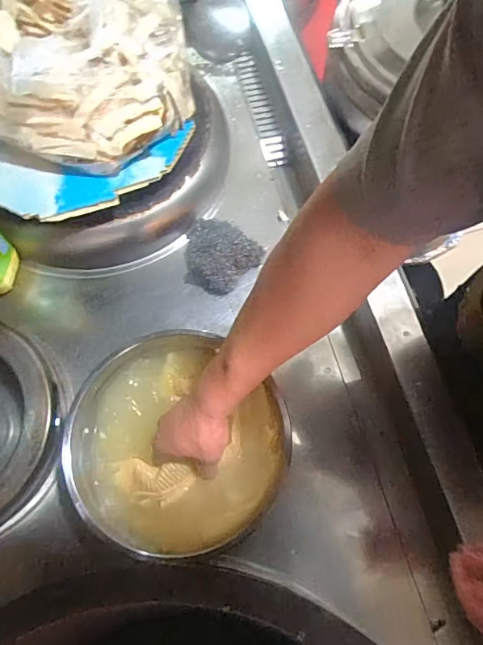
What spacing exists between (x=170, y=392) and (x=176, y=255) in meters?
0.24

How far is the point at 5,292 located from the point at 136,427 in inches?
12.82

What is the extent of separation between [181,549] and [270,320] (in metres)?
0.29

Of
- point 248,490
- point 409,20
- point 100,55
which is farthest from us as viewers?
point 409,20

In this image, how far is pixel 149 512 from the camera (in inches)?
21.77

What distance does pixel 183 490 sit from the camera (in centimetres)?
55.7

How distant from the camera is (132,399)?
631 millimetres

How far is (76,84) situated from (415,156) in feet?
1.73

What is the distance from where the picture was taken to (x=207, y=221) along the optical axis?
0.76 meters

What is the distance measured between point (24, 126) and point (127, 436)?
17.72 inches

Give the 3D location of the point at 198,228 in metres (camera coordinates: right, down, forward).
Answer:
(-0.071, -0.155, 0.764)

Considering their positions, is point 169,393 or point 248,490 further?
point 169,393

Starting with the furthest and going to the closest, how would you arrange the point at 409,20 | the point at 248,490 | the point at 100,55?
the point at 409,20 → the point at 100,55 → the point at 248,490

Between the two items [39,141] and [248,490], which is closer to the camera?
[248,490]

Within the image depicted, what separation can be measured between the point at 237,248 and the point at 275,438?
0.30m

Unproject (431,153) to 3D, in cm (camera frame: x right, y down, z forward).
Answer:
(10.9, -9.7, 26.5)

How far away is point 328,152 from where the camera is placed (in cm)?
83.3

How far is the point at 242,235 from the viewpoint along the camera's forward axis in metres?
0.75

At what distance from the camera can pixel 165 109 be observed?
65.9 centimetres

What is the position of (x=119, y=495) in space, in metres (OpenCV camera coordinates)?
(-0.150, 0.212, 0.568)

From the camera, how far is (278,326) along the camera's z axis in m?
0.43

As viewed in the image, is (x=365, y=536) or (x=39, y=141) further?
(x=365, y=536)

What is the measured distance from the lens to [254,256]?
0.74 metres
